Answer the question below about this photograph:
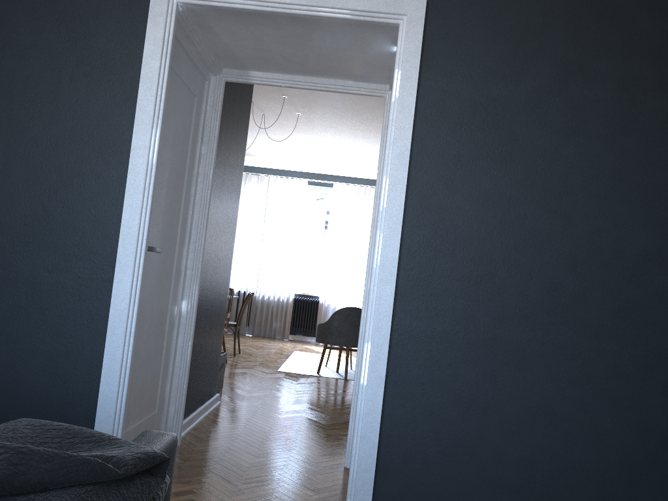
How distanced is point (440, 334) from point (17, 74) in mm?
2133

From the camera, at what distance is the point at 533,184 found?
2423 millimetres

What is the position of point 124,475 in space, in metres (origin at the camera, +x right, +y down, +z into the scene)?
(-0.42, 0.43, 1.15)

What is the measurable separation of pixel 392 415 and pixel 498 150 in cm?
119

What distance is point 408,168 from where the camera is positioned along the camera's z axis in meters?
2.44

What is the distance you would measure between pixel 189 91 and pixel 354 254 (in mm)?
6949

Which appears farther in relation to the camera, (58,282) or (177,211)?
(177,211)

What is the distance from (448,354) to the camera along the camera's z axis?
2.40m

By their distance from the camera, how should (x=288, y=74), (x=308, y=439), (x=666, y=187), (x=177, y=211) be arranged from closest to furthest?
(x=666, y=187) < (x=177, y=211) < (x=288, y=74) < (x=308, y=439)

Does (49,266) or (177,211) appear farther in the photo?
(177,211)

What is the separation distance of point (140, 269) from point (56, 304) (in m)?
0.39

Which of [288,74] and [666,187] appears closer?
[666,187]

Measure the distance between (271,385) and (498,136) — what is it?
12.5 feet

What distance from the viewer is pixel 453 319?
7.89 feet

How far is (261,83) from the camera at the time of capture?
11.3 feet

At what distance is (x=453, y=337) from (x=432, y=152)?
2.57 ft

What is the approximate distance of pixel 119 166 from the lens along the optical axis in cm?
248

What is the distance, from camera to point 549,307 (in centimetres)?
240

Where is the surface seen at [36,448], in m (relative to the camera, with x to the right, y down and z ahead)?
(-0.55, 0.35, 1.06)

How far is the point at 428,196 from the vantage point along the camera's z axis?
7.98 feet

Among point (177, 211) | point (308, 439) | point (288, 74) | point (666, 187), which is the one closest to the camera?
point (666, 187)

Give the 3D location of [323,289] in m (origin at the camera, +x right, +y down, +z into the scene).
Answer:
(-0.17, 0.52, 9.91)

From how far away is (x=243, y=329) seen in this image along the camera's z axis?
9.92 meters
